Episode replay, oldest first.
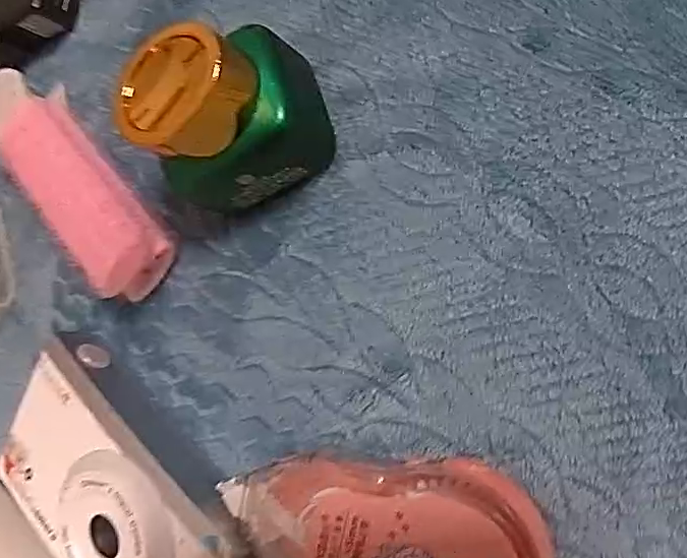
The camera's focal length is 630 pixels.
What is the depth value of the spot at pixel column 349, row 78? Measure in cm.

15.3

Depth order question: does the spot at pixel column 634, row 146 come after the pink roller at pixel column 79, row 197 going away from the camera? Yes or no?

No

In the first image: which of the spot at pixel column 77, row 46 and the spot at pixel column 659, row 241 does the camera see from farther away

spot at pixel column 77, row 46

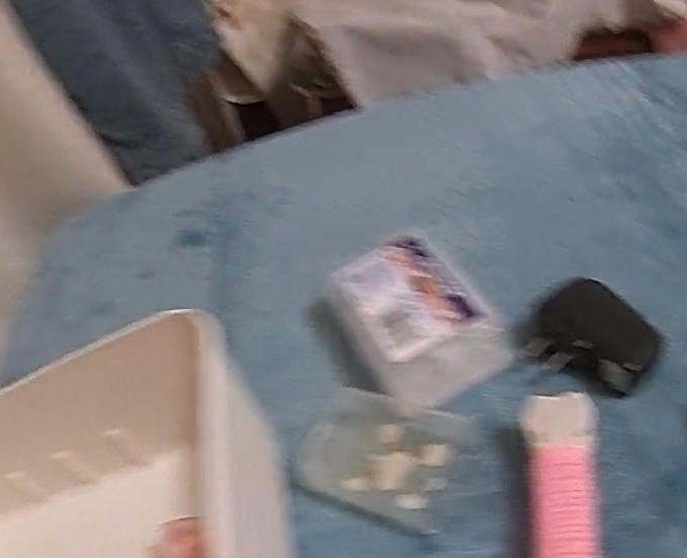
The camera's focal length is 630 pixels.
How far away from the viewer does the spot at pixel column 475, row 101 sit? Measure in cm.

45.6

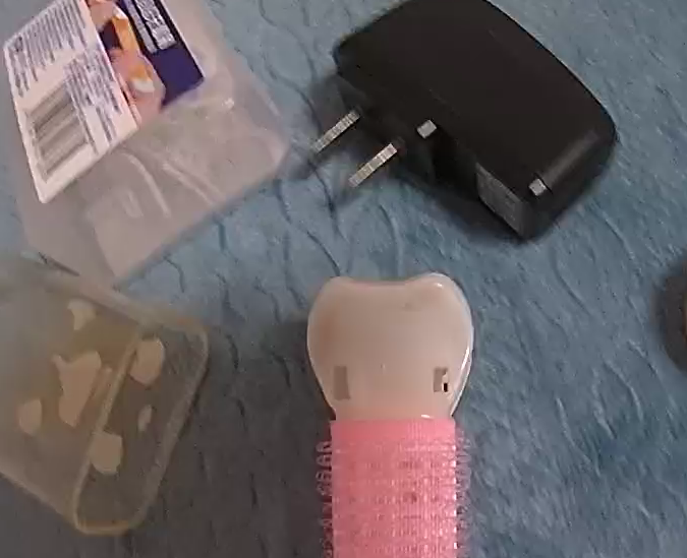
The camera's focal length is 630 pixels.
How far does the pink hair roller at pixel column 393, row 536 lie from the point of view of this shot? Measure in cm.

9.6

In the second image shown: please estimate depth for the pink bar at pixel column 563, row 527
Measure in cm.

20.6

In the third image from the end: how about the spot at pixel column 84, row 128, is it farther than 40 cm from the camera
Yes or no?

No

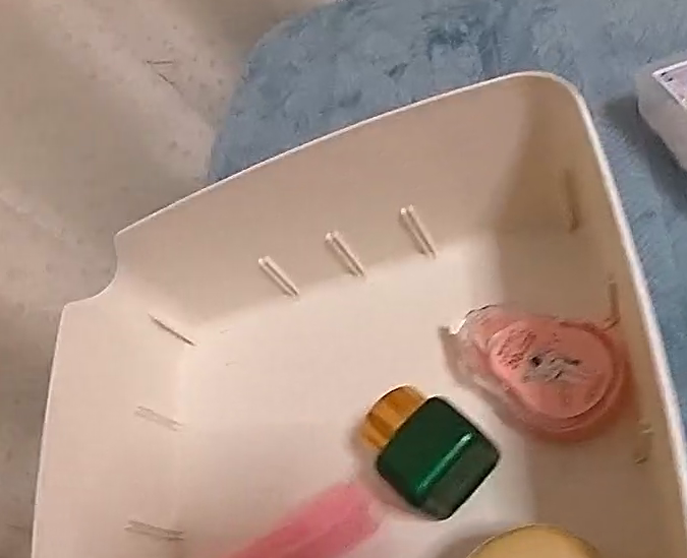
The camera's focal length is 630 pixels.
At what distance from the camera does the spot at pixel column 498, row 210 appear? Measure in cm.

27.6

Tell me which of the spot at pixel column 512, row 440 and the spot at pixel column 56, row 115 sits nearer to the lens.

spot at pixel column 512, row 440

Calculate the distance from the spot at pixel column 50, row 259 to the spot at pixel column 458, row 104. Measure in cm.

23.9

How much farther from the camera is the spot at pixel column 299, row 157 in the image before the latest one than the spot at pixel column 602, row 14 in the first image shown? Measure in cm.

2.3

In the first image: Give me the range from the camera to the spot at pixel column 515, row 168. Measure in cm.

13.2

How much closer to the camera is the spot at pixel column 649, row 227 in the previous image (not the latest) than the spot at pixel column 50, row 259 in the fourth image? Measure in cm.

21.2

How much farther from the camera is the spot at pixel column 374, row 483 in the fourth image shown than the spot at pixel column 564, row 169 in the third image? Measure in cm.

13.9

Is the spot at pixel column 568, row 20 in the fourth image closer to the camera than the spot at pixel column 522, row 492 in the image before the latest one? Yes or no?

No

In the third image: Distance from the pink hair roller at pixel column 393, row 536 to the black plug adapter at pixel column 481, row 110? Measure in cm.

8.1

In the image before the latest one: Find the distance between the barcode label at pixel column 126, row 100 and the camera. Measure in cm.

13.3

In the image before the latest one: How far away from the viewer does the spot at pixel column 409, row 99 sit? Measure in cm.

12.5

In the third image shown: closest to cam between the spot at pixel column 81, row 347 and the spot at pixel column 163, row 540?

spot at pixel column 163, row 540

